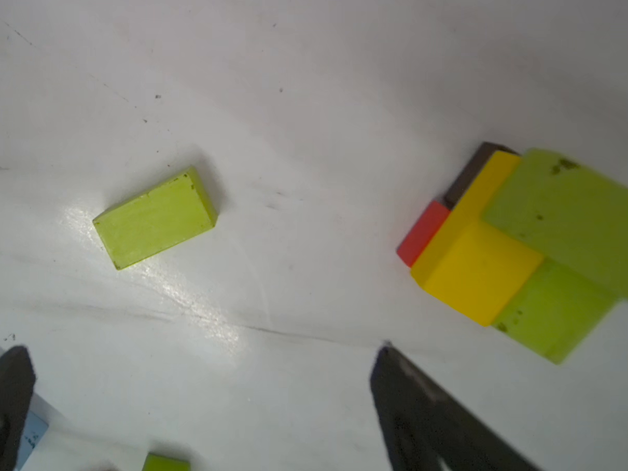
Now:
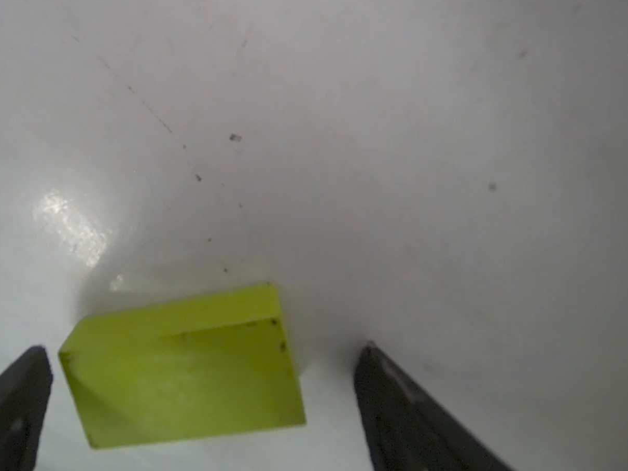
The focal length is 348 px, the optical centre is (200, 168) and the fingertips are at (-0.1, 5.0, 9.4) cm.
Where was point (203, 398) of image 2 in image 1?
[162, 226]
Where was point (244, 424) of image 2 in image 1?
[185, 235]
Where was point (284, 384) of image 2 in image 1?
[197, 206]
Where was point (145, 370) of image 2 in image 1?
[134, 218]
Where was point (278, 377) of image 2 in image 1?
[193, 203]
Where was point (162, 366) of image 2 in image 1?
[141, 214]
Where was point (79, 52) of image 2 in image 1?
[79, 74]
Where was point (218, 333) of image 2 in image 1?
[162, 188]
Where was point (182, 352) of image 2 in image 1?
[149, 204]
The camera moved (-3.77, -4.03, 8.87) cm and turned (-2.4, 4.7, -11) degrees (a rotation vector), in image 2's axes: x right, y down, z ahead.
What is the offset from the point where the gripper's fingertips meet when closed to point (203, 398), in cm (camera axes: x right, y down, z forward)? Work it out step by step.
Same point in image 1: (162, 226)
Lens distortion: small
Without the rotation = (162, 226) rotated by (2.4, -4.7, 11) degrees = (124, 201)
Shift in y = 201 - 398 = -197 px
Pixels from centre = 201 - 168 = 33 px
Depth = (focal length * move down - pixels from centre * move ahead) / shift = (348 * (-4.03) - 33 * 8.87) / (-197) = (-1402.44 - 292.71) / (-197) = -1695.15 / (-197) = 8.6 cm
Right of the camera ≈ 0.1 cm
Down from the camera ≈ 5.3 cm
Offset = (right, down, depth) - fingertips = (0.1, 5.3, 8.6) - (-0.1, 5.0, 9.4) = (0.2, 0.3, -0.8) cm
Is that point where the fingertips would close? yes
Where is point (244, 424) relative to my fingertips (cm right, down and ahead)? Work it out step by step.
Same point in image 1: (185, 235)
Lens distortion: small
Without the rotation = (185, 235) rotated by (2.4, -4.7, 11) degrees = (145, 214)
Shift in y = 214 - 424 = -210 px
Pixels from centre = 214 - 168 = 46 px
Depth = (focal length * move down - pixels from centre * move ahead) / shift = (348 * (-4.03) - 46 * 8.87) / (-210) = (-1402.44 - 408.02) / (-210) = -1810.46 / (-210) = 8.6 cm
Right of the camera ≈ 1.1 cm
Down from the camera ≈ 5.9 cm
Offset = (right, down, depth) - fingertips = (1.1, 5.9, 8.6) - (-0.1, 5.0, 9.4) = (1.2, 0.9, -0.8) cm
Is that point where the fingertips would close? yes
